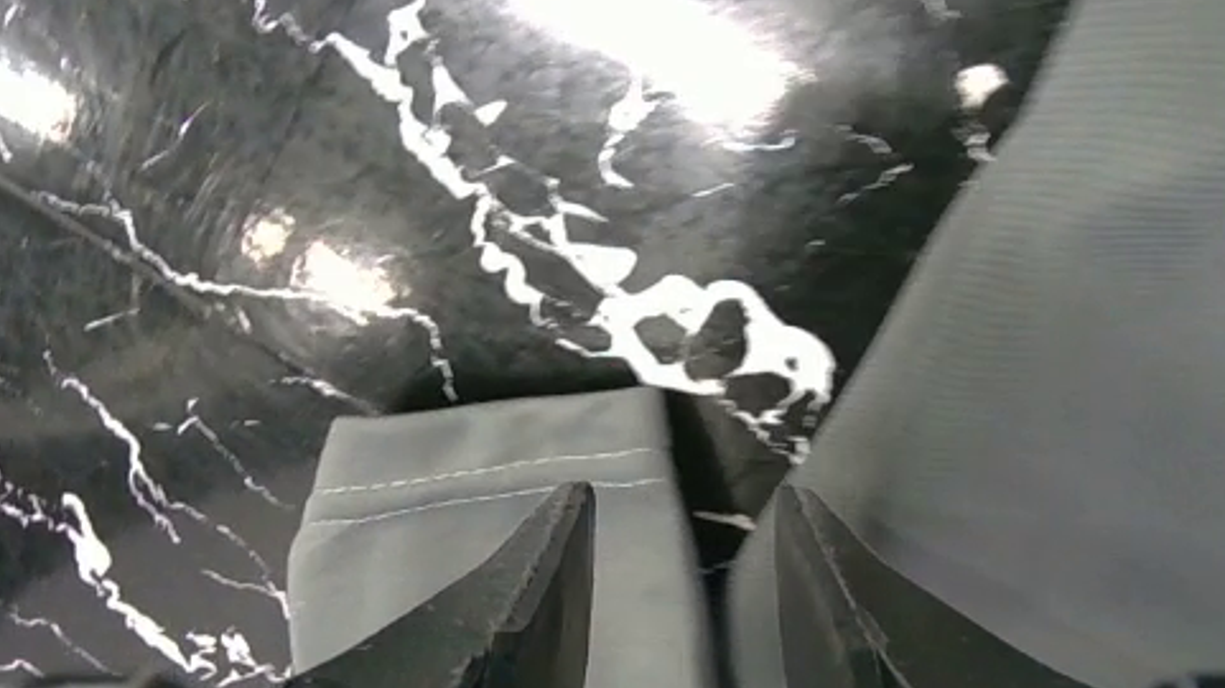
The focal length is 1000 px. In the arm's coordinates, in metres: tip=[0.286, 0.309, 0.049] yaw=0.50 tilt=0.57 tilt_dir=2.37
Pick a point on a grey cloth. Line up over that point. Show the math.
Grey cloth: at (418, 495)
Spot straight below the gripper: (723, 412)
Offset right in the picture ≈ -0.055 m
Offset up in the picture ≈ -0.015 m
Picture right, in the arm's axes = (cos(yaw), sin(yaw)) = (cos(0.50), sin(0.50)) = (0.878, 0.479)
Picture up, in the arm's axes = (-sin(yaw), cos(yaw)) = (-0.479, 0.878)
Move = offset right × picture right + offset up × picture up = -0.055 × (0.878, 0.479) + (-0.015) × (-0.479, 0.878) = (-0.041, -0.040) m
Target = tip + move = (0.286, 0.309) + (-0.041, -0.040) = (0.245, 0.269) m
Length of the move = √((-0.041)² + (-0.040)²) = 0.057 m
Already lined up (within 0.02 m)? 0.057 ≥ 0.02, so no
